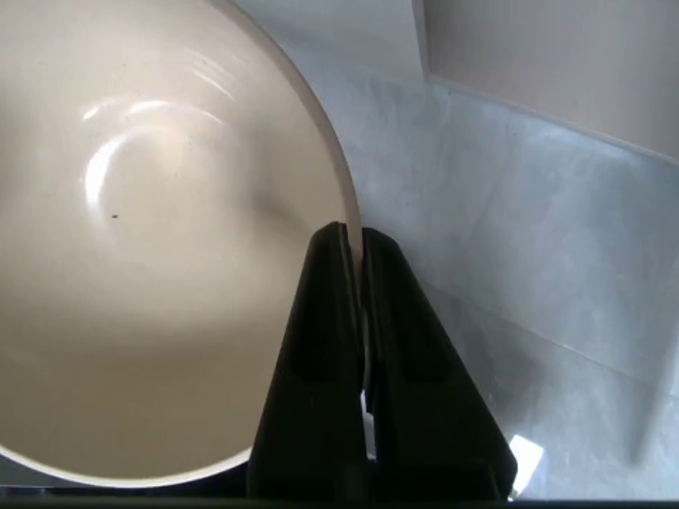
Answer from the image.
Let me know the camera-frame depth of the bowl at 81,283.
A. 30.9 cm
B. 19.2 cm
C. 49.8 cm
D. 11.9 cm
B.
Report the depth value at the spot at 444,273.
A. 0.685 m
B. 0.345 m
A.
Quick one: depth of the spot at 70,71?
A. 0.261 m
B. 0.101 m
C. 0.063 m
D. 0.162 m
D.
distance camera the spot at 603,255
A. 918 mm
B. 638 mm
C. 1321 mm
B.
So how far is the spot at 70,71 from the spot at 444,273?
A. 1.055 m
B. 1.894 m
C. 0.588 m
C.
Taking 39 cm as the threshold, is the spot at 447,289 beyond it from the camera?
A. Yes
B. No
A.
